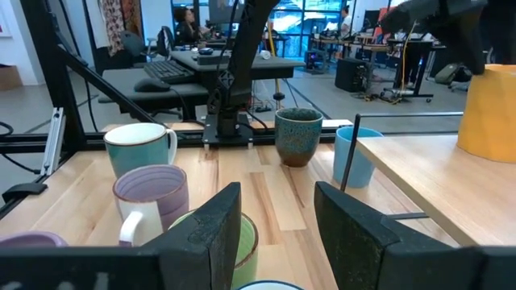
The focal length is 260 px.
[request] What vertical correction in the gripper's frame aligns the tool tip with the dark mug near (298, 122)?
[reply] down 79 millimeters
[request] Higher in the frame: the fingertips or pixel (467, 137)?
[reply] pixel (467, 137)
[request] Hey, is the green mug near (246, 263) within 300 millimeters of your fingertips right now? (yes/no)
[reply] yes
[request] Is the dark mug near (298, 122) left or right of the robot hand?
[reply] right
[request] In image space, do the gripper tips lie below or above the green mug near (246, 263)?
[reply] above
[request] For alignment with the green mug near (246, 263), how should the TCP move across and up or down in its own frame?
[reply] left 19 millimeters; down 113 millimeters
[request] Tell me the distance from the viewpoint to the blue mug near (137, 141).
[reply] 391 millimeters
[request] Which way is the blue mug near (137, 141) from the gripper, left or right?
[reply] left
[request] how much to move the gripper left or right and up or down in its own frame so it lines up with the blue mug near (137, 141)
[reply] left 189 millimeters; down 74 millimeters
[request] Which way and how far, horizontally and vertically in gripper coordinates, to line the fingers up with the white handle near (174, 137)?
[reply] left 166 millimeters; down 103 millimeters
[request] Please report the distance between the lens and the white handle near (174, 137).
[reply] 498 millimeters
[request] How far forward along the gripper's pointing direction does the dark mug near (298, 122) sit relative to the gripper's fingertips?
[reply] 402 millimeters
